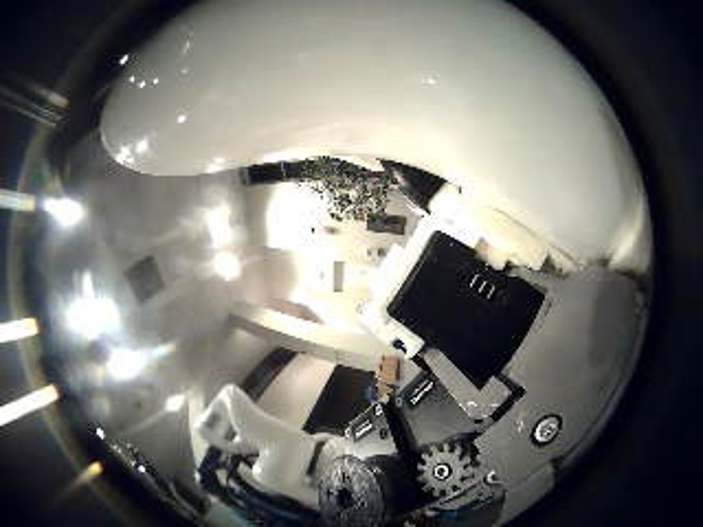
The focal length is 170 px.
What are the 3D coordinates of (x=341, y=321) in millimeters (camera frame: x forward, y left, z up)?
(3526, 190, -1364)

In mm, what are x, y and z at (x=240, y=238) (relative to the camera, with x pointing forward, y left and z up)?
(2814, 2089, 407)

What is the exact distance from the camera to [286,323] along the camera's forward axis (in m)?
2.79

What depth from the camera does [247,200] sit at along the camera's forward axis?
286.7 cm

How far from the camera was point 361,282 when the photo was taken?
3262 millimetres

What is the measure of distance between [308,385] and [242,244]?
3.24m

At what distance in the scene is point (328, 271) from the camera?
3310 millimetres

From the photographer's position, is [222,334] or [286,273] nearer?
[222,334]

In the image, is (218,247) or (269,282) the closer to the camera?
(218,247)

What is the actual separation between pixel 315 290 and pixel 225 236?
2.08 meters

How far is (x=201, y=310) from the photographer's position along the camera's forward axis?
2090mm

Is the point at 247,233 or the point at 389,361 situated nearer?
the point at 389,361

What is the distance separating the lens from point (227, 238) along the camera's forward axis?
8.285ft

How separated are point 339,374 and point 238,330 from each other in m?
2.38

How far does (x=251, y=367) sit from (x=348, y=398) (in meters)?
2.32

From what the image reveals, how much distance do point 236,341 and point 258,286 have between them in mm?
1291

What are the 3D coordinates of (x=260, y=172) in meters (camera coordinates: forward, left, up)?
(2.702, 1.707, 1.658)

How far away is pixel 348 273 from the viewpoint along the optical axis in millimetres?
3245

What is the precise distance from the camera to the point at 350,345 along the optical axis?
2453mm

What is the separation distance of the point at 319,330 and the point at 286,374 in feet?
5.74

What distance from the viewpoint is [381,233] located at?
278.5cm
